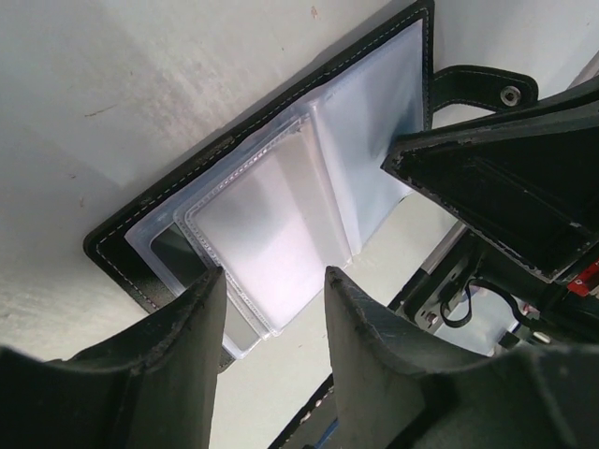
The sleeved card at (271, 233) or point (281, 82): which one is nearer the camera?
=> point (281, 82)
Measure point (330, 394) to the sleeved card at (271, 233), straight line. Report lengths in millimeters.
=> 201mm
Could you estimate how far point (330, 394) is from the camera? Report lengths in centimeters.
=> 31.5cm
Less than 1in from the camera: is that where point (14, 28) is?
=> no
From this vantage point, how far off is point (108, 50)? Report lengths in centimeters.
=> 9.7cm
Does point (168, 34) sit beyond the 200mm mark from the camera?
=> no
